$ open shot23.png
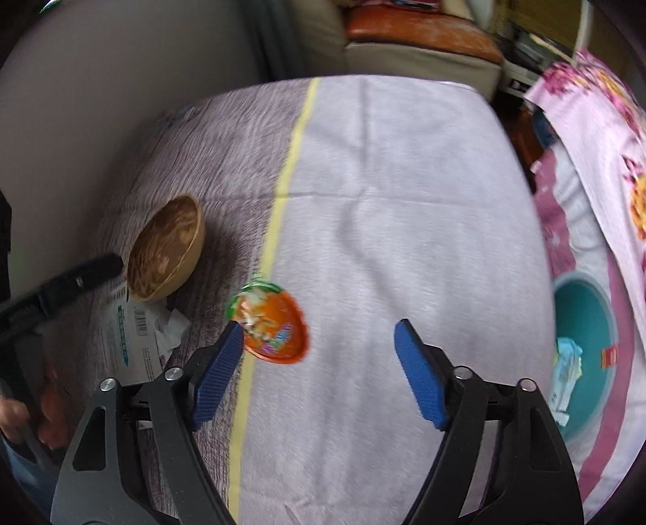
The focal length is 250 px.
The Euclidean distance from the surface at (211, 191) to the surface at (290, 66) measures 875 millimetres.
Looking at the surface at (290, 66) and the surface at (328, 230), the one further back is the surface at (290, 66).
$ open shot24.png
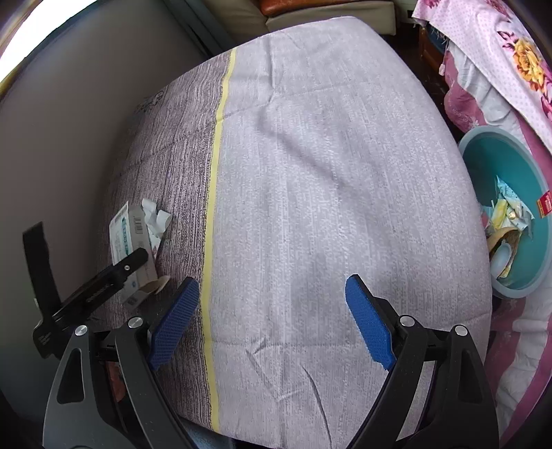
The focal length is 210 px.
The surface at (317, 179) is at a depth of 177 millimetres.
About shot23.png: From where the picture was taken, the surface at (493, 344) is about 145 millimetres away.
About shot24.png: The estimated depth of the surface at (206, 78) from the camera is 304 millimetres.
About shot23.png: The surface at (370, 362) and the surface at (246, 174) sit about 206 millimetres from each other.
